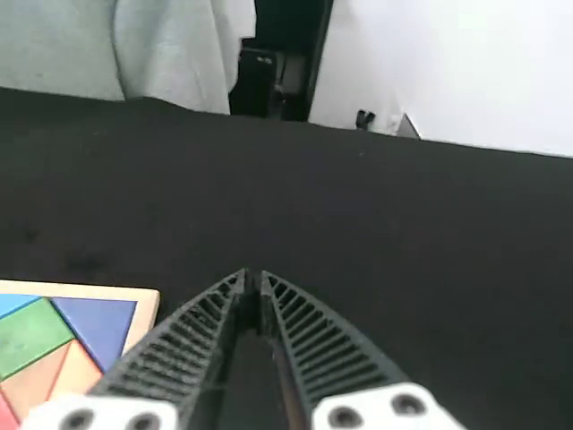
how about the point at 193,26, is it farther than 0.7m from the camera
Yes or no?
No.
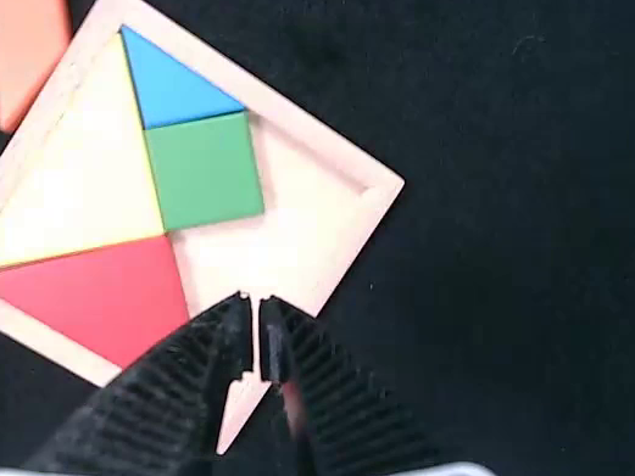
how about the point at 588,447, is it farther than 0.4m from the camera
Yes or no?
No.
